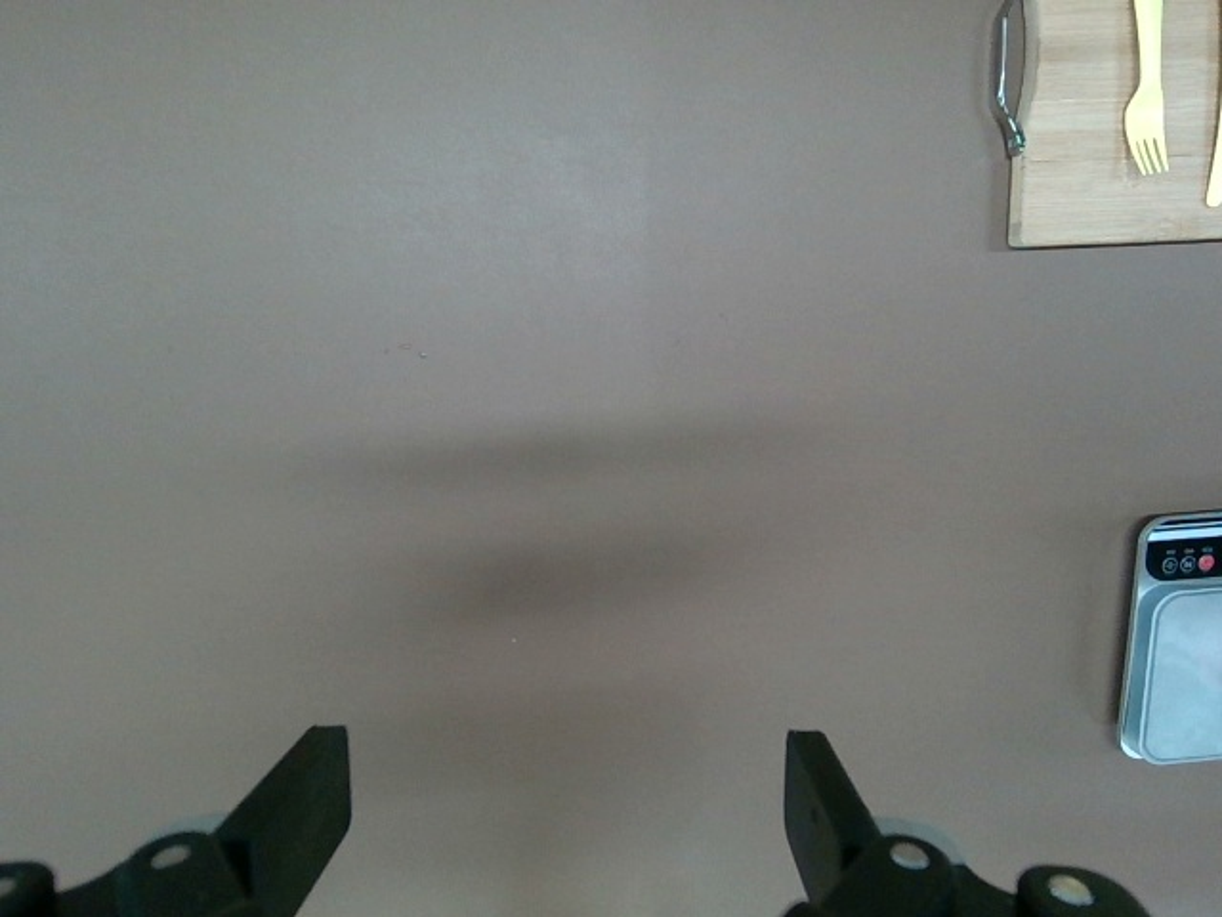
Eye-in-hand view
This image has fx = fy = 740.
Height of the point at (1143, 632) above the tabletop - 1.0 inches
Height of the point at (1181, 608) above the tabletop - 1.3 inches
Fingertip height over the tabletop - 14.2 inches
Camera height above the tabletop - 20.0 inches
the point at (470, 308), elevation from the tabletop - 0.0 inches
